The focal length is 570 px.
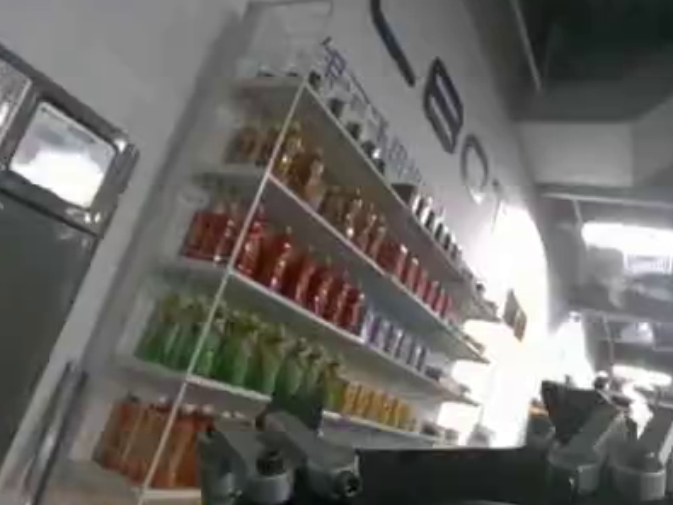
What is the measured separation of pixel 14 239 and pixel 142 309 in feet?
3.72

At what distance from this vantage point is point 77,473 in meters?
1.60

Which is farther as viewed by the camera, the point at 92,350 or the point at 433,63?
the point at 433,63

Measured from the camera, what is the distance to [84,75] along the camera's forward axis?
5.381 feet

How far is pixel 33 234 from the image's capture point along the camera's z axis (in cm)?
69.0

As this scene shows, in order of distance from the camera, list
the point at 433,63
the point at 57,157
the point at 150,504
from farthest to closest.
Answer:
the point at 433,63 → the point at 150,504 → the point at 57,157

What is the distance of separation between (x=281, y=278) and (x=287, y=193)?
0.38m

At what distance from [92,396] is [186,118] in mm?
903

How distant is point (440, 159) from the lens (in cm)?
379.5

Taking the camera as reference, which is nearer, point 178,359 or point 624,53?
point 178,359

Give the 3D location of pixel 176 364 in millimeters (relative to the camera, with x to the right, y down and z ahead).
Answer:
(-453, 321, 1686)

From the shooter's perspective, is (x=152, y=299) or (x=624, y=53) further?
(x=624, y=53)

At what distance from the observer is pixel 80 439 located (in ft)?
5.39

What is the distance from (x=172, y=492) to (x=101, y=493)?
0.597 feet

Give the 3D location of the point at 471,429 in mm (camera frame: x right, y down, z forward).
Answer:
(1080, 1412, 4391)

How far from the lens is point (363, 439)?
114.47 inches

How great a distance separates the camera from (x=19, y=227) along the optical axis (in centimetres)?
67.5

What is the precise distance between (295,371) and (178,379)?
2.132 feet

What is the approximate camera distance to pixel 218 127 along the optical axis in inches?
76.35

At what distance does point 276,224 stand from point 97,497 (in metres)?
1.01

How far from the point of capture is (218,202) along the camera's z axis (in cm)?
195.0

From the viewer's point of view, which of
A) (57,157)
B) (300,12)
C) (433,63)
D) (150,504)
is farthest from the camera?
(433,63)

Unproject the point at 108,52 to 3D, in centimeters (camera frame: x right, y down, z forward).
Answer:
(-63.5, -56.2, 169.2)
